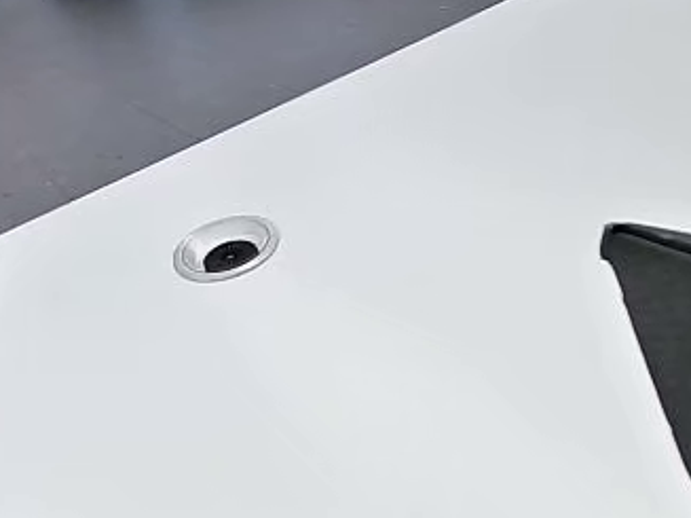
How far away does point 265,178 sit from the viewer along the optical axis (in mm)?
474

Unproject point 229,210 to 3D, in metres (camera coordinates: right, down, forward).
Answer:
(-0.081, -0.034, 0.442)

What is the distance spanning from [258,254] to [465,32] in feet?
1.438

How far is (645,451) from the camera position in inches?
8.85

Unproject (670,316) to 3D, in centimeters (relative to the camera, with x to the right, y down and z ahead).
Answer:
(4.2, 0.7, 8.2)

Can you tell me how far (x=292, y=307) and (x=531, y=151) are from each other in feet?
0.690

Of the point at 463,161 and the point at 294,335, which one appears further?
the point at 463,161

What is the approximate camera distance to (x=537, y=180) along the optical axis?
1.318ft

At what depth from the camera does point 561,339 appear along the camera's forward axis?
0.280 metres

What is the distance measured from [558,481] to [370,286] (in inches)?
5.76

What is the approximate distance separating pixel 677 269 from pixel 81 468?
260 millimetres

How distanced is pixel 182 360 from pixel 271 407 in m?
0.064

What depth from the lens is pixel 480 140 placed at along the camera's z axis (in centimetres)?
46.4

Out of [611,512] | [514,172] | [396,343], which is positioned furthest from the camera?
[514,172]

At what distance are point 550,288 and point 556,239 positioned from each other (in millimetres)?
45

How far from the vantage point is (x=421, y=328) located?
0.998 ft

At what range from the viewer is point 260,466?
0.254m

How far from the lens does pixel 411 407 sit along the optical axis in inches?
10.36

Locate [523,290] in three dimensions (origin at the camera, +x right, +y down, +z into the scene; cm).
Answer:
(8.7, 1.5, 31.3)

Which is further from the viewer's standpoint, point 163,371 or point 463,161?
point 463,161

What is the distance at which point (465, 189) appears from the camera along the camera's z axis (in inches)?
16.06

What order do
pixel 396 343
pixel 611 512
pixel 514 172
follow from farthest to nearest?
pixel 514 172, pixel 396 343, pixel 611 512

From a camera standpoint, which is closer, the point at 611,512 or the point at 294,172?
the point at 611,512
